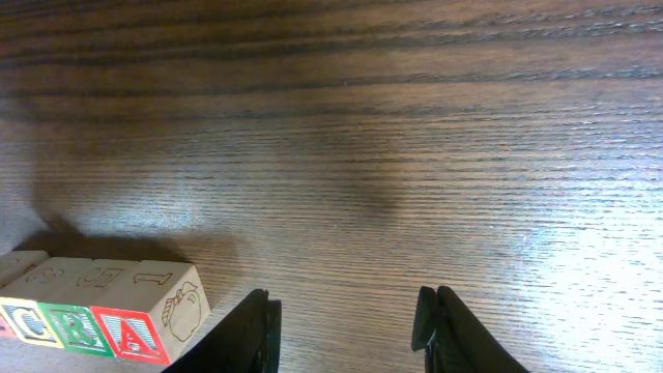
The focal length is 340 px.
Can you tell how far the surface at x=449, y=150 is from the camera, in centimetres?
10.3 cm

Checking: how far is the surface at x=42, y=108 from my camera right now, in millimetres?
136 mm

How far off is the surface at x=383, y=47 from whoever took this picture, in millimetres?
95 mm

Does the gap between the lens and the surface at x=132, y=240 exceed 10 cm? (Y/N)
Y

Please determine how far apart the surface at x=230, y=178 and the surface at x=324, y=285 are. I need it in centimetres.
5.7 cm

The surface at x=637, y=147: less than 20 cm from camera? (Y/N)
Y

